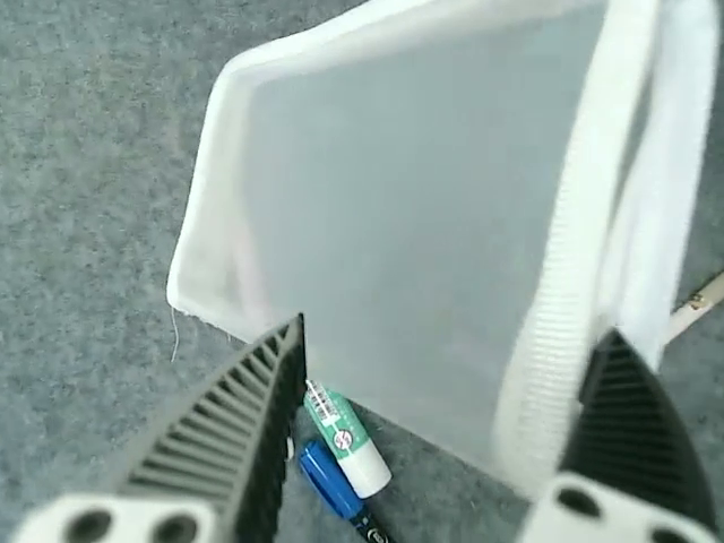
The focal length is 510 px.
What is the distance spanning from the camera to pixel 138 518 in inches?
2.15

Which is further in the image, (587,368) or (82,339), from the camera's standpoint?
(82,339)

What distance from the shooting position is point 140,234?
0.898 ft

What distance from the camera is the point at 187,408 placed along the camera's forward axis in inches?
2.95

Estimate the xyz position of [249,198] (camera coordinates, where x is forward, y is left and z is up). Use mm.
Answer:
(243, 53, 36)

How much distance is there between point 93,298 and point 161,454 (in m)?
0.229

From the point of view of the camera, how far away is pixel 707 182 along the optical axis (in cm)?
31.3

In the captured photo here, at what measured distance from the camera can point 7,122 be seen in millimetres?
277

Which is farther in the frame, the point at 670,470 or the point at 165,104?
the point at 165,104

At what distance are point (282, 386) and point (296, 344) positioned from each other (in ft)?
0.037

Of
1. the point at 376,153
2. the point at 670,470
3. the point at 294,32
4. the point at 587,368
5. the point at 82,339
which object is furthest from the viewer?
the point at 294,32

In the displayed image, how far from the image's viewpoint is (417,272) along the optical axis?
0.614 ft

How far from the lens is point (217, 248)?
275mm

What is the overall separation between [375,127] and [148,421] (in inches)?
7.08

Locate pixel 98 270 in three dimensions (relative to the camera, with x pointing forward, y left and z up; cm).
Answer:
(26.8, 13.7, 0.2)

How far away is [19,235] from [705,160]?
15.63 inches

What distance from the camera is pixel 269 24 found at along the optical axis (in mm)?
305
